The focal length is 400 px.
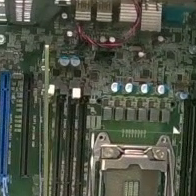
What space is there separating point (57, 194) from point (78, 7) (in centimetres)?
16.3

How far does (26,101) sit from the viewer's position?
0.334m

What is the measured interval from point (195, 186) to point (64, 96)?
14.5 cm

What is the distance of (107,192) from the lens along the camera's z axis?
353mm

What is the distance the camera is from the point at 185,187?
36.8 centimetres

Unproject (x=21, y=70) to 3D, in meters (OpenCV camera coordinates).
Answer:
(-0.067, -0.024, 0.345)

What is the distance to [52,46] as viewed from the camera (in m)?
0.351

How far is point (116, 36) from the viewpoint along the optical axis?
0.363 metres

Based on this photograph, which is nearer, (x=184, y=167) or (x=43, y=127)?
(x=43, y=127)

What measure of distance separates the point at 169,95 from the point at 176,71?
0.022 m

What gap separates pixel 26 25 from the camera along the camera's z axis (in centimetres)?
34.7

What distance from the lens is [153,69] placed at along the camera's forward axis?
0.369m

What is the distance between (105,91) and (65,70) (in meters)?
0.040

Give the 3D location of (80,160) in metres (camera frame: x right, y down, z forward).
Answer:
(-0.016, 0.055, 0.349)

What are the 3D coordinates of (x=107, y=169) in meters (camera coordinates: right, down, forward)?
(0.008, 0.064, 0.353)

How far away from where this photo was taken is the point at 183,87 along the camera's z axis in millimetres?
373

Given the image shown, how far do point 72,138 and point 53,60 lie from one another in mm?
71

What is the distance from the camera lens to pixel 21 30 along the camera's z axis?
1.136 feet

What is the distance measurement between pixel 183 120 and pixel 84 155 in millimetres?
95

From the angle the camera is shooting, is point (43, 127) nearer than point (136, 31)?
Yes
